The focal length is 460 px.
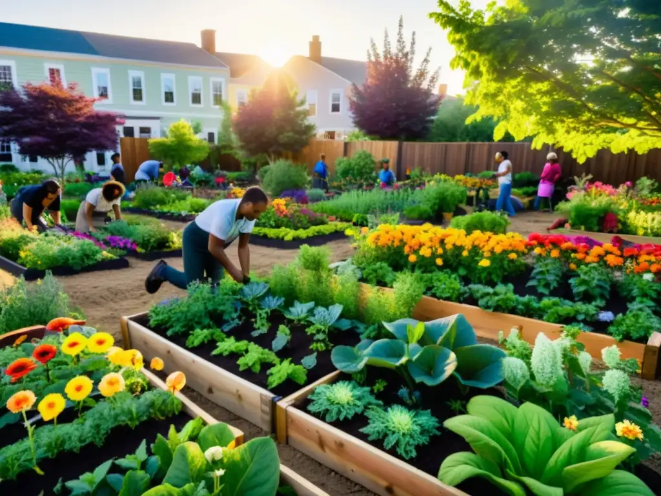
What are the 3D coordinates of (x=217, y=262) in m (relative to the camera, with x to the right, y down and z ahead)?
(-1.29, 0.17, 5.27)

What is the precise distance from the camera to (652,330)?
412cm

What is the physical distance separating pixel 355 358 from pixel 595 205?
9.09 m

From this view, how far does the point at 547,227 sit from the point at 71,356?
1036 cm

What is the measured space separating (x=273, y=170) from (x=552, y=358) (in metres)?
15.2

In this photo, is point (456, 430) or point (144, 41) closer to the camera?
point (456, 430)

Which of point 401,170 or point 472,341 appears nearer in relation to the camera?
point 472,341

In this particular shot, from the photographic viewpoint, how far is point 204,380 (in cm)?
364

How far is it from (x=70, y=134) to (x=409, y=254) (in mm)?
16387

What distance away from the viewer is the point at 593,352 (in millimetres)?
4207

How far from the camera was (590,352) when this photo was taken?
421cm

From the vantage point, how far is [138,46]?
1179 inches

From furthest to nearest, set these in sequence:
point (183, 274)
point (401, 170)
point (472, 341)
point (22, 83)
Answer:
point (22, 83) → point (401, 170) → point (183, 274) → point (472, 341)

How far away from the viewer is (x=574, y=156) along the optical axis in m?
9.45

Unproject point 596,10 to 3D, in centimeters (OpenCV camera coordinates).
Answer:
(283, -252, 492)

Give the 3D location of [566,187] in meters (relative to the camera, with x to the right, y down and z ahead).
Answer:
(7.68, -1.97, 15.07)

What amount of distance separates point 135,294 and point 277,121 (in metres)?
17.0

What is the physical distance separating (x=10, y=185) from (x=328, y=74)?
23.1 meters

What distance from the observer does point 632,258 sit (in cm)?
524

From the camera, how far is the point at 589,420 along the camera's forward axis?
2.41 metres

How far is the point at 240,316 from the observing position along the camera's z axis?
4.47 metres

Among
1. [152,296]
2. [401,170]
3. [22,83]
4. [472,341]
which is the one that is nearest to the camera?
[472,341]

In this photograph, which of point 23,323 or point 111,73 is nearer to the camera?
point 23,323
